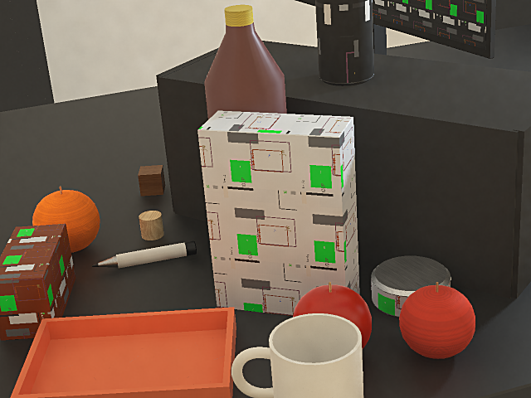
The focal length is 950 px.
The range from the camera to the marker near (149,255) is 115 cm.
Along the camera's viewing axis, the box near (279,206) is 97 cm out.
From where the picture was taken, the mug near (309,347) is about 89 cm away.
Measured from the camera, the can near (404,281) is 101 cm away.
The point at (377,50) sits 156 cm from the camera.
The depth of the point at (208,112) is 104 cm.
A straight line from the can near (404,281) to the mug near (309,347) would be 16 cm long.
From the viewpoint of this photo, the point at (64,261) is 108 cm away.
